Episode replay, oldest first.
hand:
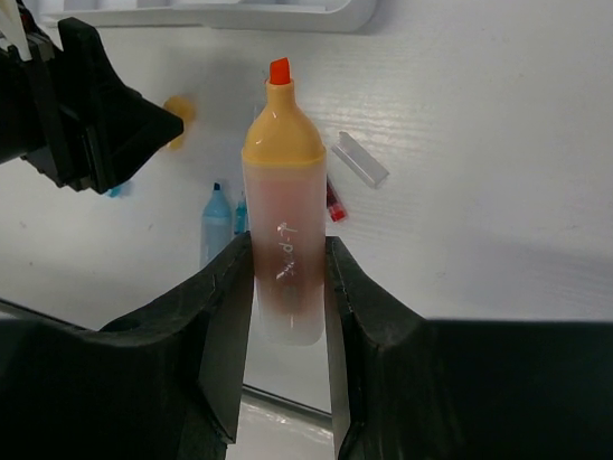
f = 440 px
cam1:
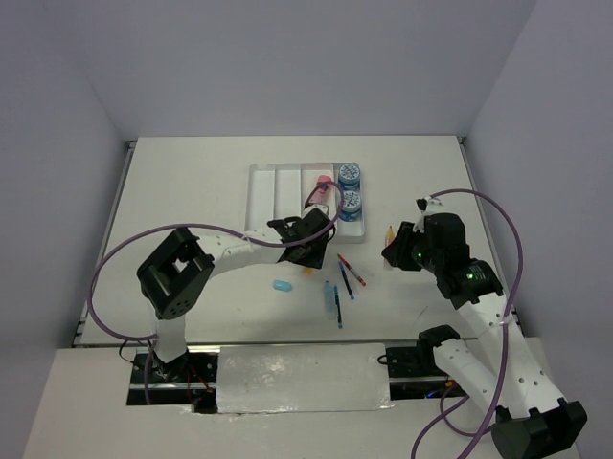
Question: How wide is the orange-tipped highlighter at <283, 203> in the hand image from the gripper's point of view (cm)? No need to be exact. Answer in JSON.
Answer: {"result_cm": 2}

